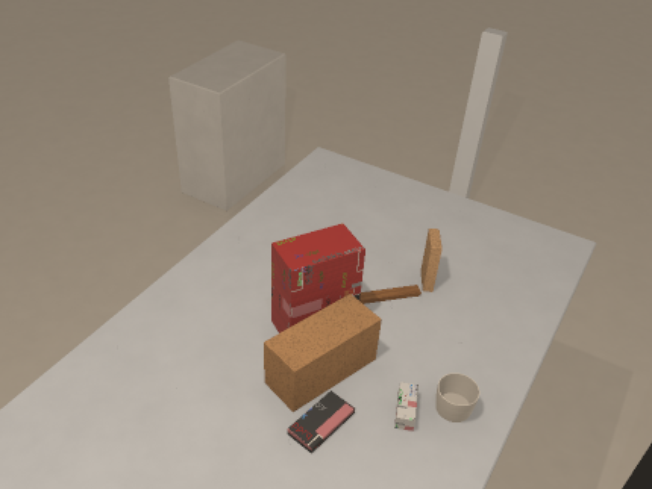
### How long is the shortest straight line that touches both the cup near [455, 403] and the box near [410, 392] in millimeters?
22

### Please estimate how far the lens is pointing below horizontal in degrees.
39

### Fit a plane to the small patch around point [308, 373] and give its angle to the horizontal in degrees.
89

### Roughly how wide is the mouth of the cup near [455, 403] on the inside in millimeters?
47

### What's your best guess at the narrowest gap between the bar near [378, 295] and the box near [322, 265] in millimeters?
24

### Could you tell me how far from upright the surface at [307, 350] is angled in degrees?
90

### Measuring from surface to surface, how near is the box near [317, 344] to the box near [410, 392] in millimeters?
56

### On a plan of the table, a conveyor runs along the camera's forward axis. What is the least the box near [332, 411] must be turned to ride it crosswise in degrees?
49

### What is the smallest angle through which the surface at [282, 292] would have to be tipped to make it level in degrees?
90

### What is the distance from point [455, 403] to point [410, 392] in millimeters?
62

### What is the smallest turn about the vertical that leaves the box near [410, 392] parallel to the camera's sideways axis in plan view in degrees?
81

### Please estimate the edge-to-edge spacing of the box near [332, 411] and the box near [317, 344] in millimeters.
8

